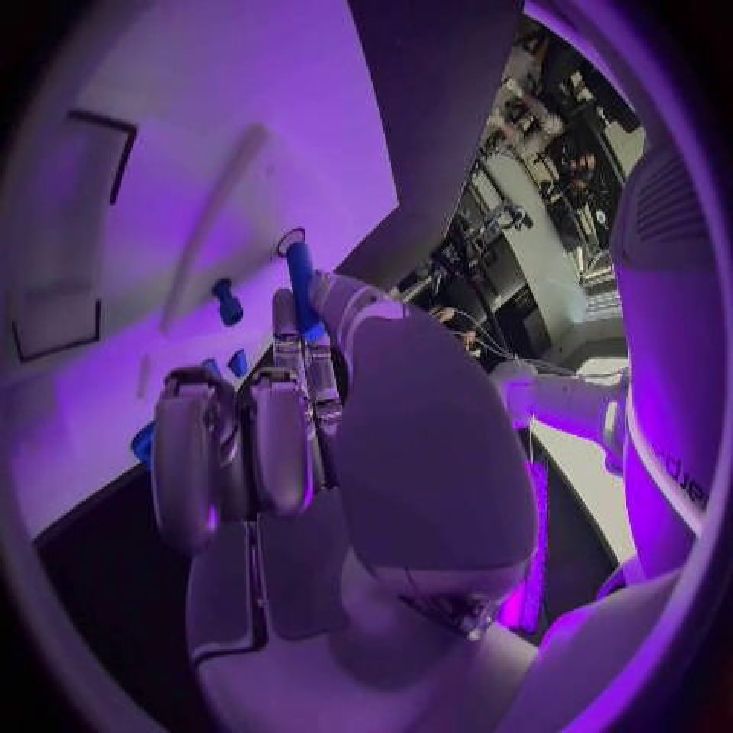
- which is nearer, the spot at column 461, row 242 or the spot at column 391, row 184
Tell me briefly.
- Closer: the spot at column 391, row 184
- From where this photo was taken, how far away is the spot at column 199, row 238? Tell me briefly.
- Looks like 7.0 cm.
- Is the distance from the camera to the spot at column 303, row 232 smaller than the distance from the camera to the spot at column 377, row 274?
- yes
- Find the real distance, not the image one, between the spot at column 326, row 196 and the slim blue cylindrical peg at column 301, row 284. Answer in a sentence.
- My estimate is 5.1 cm.
